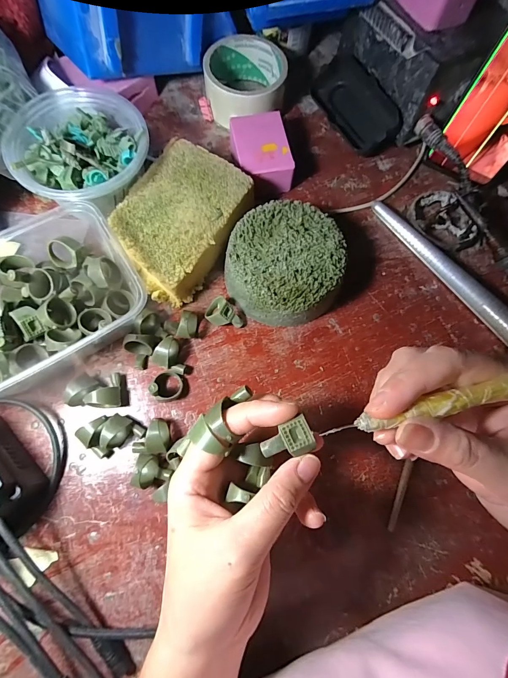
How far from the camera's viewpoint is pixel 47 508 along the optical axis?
252 mm

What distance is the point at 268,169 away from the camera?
31.0 cm

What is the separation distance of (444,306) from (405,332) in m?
0.05

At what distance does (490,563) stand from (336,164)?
0.39m

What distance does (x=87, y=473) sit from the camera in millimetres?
259

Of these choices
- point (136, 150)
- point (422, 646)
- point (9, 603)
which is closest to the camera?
point (422, 646)

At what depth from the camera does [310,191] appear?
0.34 meters

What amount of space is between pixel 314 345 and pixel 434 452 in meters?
0.16

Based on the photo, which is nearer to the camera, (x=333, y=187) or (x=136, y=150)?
(x=136, y=150)

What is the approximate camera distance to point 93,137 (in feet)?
0.91

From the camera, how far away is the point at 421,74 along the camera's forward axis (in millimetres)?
290

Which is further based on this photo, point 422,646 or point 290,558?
point 290,558

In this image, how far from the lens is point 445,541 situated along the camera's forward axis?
10.11 inches

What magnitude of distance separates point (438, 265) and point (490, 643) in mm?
272

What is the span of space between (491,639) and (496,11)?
0.49 metres

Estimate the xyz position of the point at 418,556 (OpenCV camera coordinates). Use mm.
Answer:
(129, 171, 252)

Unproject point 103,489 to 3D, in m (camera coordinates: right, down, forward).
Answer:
(-0.120, 0.120, 0.256)

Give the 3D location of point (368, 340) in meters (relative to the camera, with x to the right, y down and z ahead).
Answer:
(0.107, 0.001, 0.298)

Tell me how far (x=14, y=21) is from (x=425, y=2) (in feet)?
1.23

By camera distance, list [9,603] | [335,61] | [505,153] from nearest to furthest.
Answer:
[9,603], [505,153], [335,61]

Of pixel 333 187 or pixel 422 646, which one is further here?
pixel 333 187

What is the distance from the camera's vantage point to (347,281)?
0.31m

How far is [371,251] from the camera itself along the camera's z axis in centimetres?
32.2
